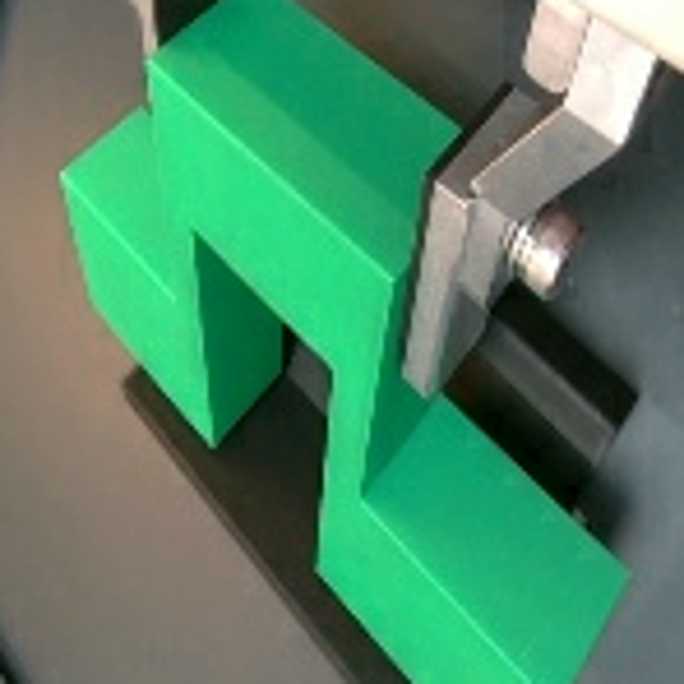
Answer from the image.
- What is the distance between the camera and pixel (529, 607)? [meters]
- approximately 0.154 m
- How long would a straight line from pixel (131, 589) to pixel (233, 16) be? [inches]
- approximately 7.4 in
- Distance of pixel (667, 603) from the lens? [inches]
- approximately 7.6 in
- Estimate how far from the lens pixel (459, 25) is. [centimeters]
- approximately 21.0 cm
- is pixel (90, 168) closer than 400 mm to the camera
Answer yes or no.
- yes
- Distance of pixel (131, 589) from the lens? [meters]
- approximately 0.278 m
